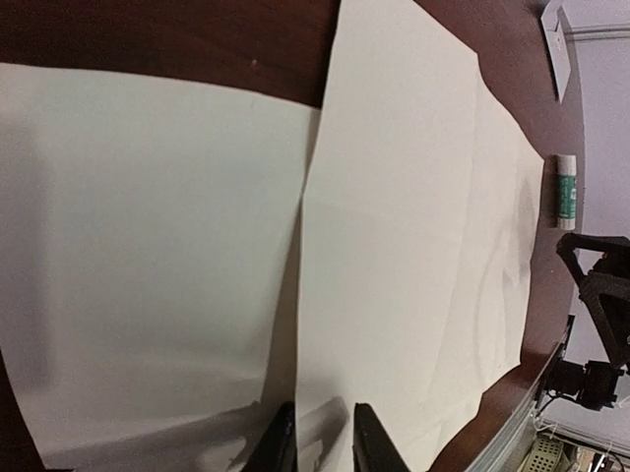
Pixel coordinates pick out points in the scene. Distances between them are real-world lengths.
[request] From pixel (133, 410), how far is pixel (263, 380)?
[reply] Approximately 1.5 in.
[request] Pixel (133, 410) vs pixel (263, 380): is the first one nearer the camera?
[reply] Yes.
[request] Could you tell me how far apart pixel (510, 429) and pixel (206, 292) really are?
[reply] Approximately 18.2 in.
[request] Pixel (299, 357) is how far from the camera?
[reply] Approximately 3.8 in.
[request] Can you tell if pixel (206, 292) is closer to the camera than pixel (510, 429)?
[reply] Yes.
